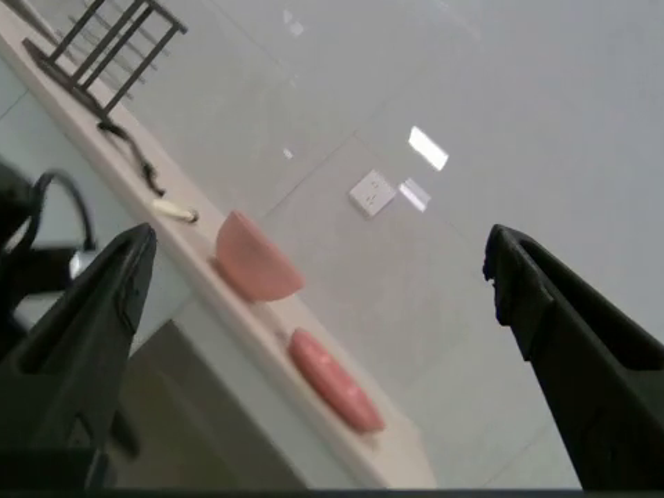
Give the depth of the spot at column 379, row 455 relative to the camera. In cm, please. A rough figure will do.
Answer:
51
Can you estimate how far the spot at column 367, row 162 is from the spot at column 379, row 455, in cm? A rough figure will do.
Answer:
77
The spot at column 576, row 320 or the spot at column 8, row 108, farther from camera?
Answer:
spot at column 8, row 108
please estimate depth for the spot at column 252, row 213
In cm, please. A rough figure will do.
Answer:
115
